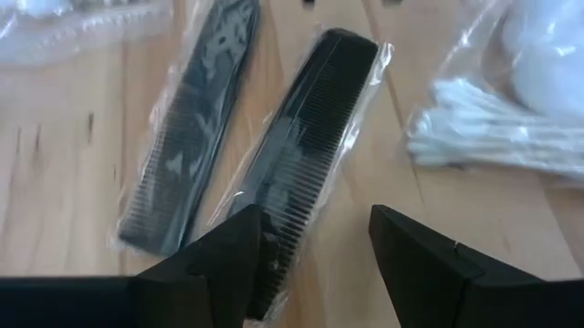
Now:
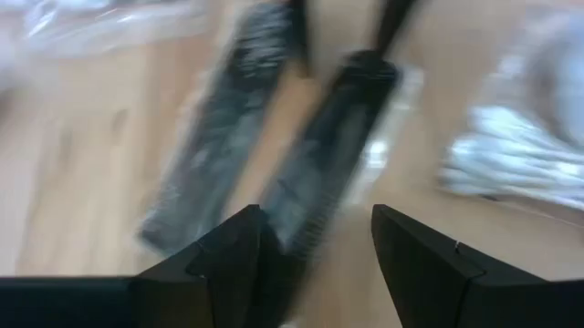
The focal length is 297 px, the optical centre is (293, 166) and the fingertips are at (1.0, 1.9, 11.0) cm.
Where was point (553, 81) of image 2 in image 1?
[510, 52]
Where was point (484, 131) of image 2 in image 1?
[448, 104]
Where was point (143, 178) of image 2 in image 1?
[119, 176]
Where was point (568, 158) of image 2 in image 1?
[526, 122]
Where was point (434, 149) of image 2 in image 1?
[400, 122]
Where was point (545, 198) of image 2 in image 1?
[506, 162]
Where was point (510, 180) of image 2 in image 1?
[474, 148]
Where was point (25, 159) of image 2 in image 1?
out of view
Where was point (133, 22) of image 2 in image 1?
[99, 24]
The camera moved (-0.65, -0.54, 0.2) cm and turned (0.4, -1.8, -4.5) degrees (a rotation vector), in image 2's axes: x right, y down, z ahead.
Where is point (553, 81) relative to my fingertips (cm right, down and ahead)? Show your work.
Same point in image 1: (510, 52)
Lens distortion: small
With the camera's turn undone = (510, 52) rotated by (-0.4, 1.8, 4.5) degrees = (533, 70)
Shift in x = 533 - 553 = -20 px
Pixels from centre = 533 - 293 = 240 px
Depth = (focal length · move right - pixels from centre · move ahead) / shift = (297 · (-0.65) - 240 · 0.2) / (-20) = (-193.05 - 48) / (-20) = -241.05 / (-20) = 12.1 cm
Right of the camera = (x - centre x) · depth / focal length = (553 - 293) · 12.1 / 297 = 10.6 cm
Down from the camera = (y - centre y) · depth / focal length = (81 - 166) · 12.1 / 297 = -3.5 cm
Offset = (right, down, depth) - fingertips = (10.6, -3.5, 12.1) - (1.0, 1.9, 11.0) = (9.6, -5.4, 1.1) cm
Would closing now pinch that exact spot? no
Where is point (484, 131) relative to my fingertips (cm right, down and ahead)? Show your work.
Same point in image 1: (448, 104)
Lens distortion: small
With the camera's turn undone = (448, 104) rotated by (-0.4, 1.8, 4.5) degrees = (464, 118)
Shift in x = 464 - 484 = -20 px
Pixels from centre = 464 - 293 = 171 px
Depth = (focal length · move right - pixels from centre · move ahead) / shift = (297 · (-0.65) - 171 · 0.2) / (-20) = (-193.05 - 34.2) / (-20) = -227.25 / (-20) = 11.4 cm
Right of the camera = (x - centre x) · depth / focal length = (484 - 293) · 11.4 / 297 = 7.3 cm
Down from the camera = (y - centre y) · depth / focal length = (131 - 166) · 11.4 / 297 = -1.3 cm
Offset = (right, down, depth) - fingertips = (7.3, -1.3, 11.4) - (1.0, 1.9, 11.0) = (6.3, -3.2, 0.4) cm
Would closing now pinch that exact spot? no
